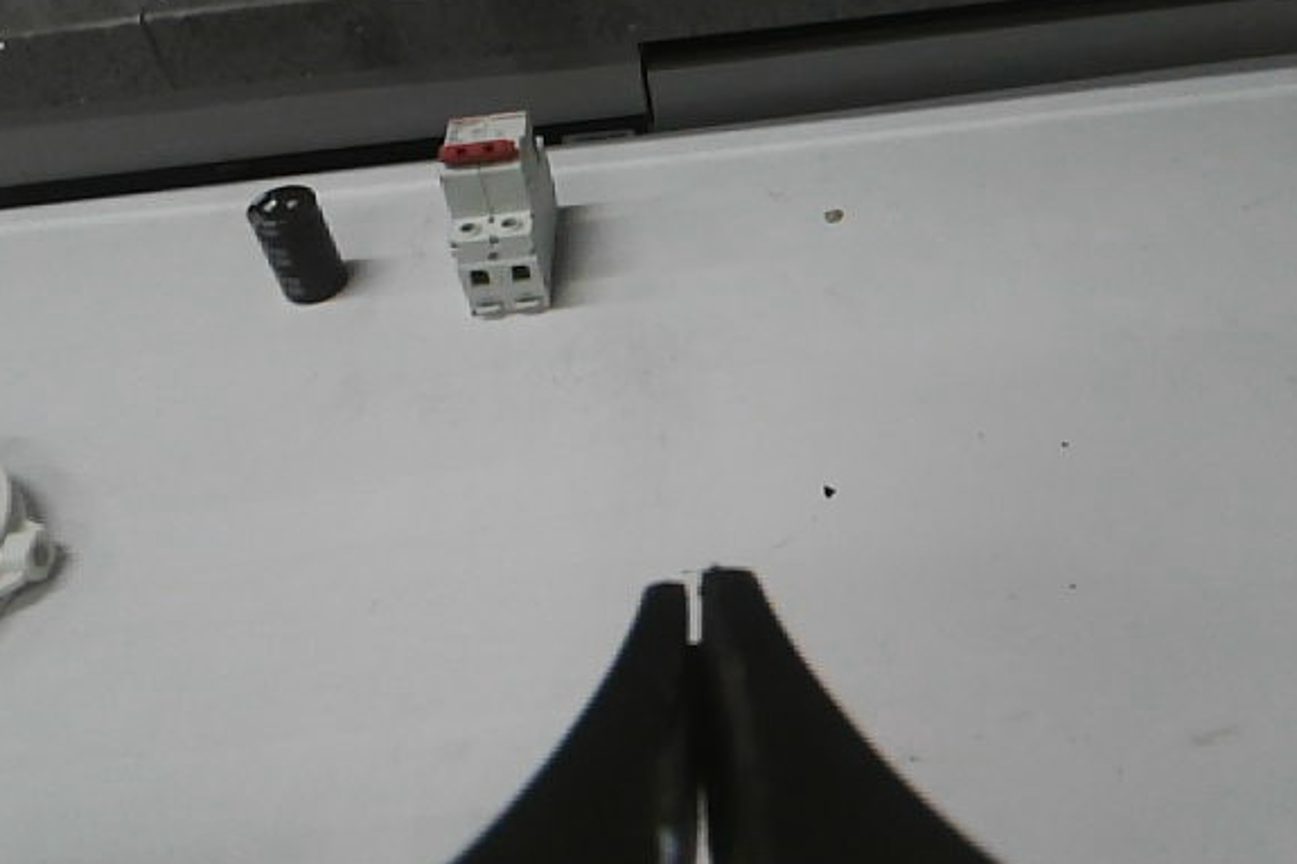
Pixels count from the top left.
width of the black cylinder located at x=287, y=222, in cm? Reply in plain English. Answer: To fit around the black cylinder located at x=287, y=222, the fingers should spread 2.9 cm.
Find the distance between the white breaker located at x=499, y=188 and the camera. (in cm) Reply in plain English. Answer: Looking through the camera, the white breaker located at x=499, y=188 is about 46.2 cm away.
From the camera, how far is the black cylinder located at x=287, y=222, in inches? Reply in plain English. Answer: Seen from the camera, the black cylinder located at x=287, y=222 lies at a depth of 19.0 in.
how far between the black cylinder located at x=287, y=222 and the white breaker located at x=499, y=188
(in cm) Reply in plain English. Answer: The direct distance between the black cylinder located at x=287, y=222 and the white breaker located at x=499, y=188 works out to 9.7 cm.
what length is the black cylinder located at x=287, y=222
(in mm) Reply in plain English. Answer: The true length of the black cylinder located at x=287, y=222, not its pixel size, is 52 mm.
